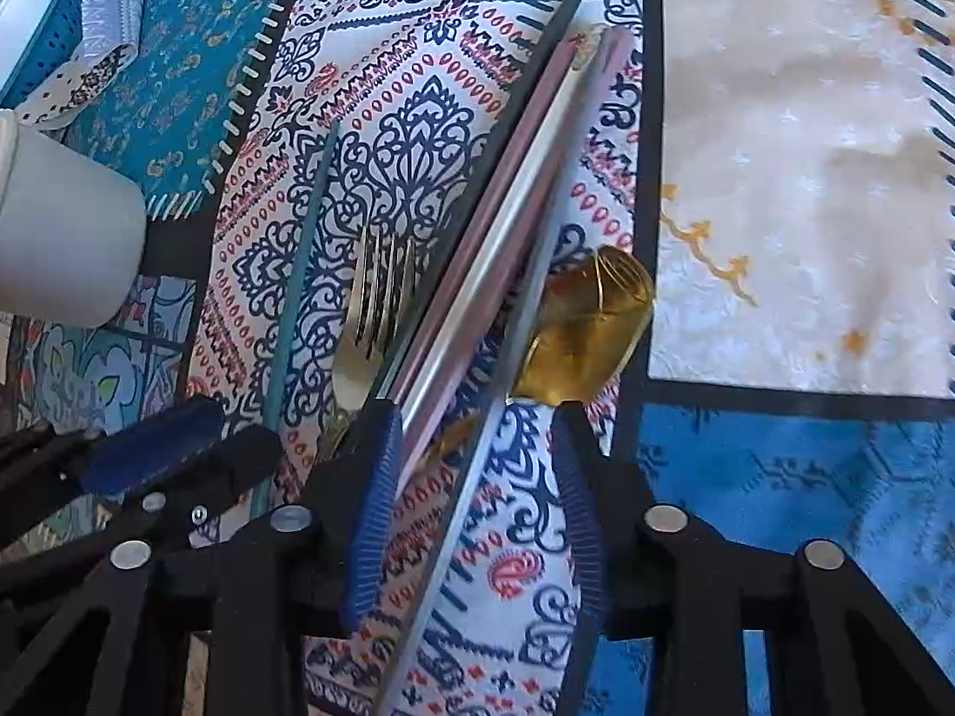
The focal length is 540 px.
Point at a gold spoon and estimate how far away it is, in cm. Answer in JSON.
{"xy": [591, 312], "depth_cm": 13.4}
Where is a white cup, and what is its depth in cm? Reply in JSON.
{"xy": [52, 225], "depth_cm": 17.7}
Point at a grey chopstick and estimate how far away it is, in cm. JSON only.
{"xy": [471, 474], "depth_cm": 14.8}
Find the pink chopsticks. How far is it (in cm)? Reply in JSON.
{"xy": [513, 199], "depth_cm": 15.7}
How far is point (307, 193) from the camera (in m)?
0.196
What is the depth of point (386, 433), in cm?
10.6
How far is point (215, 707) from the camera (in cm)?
4.1
